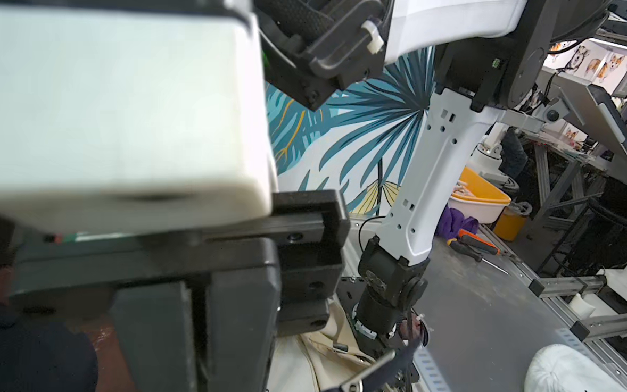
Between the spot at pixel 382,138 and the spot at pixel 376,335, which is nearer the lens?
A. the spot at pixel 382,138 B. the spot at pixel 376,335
B
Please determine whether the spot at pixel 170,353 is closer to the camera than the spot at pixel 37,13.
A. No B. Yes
A
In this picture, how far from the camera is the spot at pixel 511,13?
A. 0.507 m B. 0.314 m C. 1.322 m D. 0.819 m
B
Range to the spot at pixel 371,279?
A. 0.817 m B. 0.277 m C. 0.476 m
C
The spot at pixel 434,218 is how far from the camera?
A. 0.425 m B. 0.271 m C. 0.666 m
A
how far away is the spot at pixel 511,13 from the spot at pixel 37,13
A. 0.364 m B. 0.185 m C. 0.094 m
A
